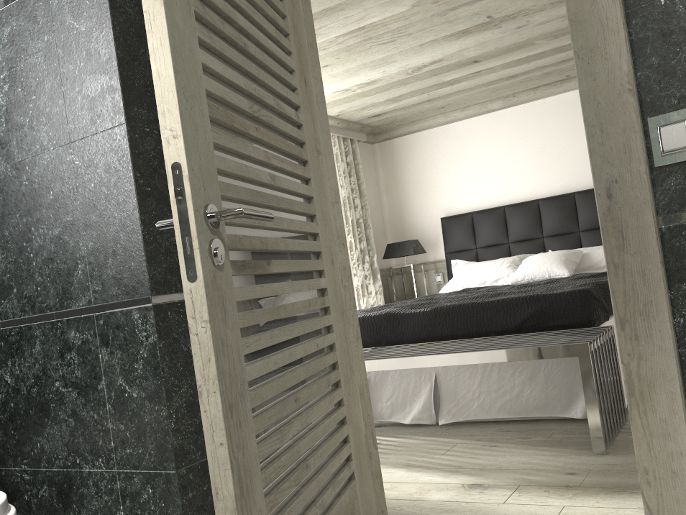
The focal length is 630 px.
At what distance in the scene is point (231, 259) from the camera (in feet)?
5.41

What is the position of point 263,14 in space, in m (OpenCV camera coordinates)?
(-0.25, -0.80, 2.13)

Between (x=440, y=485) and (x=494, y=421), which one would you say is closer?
(x=440, y=485)

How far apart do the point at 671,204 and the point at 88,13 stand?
1.90 meters

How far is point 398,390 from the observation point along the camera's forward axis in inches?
170

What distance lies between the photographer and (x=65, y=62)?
2.27m

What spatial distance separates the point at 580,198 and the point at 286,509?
5404 millimetres

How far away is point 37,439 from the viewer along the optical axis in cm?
248

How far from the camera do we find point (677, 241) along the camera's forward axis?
151 centimetres

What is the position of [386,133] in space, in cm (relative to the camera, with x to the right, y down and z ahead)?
(53, -150, 761)

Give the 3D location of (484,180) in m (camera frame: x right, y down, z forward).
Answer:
(1.60, -0.88, 6.99)

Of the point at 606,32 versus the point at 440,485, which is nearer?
the point at 606,32

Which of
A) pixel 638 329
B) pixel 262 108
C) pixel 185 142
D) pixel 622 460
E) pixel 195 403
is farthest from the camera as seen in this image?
pixel 622 460

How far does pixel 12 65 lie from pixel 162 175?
2.44ft

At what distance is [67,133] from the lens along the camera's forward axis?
2.28 meters

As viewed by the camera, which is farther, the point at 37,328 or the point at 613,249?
the point at 37,328

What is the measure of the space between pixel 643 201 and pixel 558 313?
7.36ft

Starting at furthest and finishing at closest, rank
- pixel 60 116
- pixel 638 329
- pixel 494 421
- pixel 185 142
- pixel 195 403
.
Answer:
pixel 494 421
pixel 60 116
pixel 195 403
pixel 638 329
pixel 185 142

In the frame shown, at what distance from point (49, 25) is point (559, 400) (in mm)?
3119

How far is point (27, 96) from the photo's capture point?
94.6 inches

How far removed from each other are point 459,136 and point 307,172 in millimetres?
5207

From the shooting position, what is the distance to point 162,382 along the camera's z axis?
2.08 metres

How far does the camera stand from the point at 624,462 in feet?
9.11
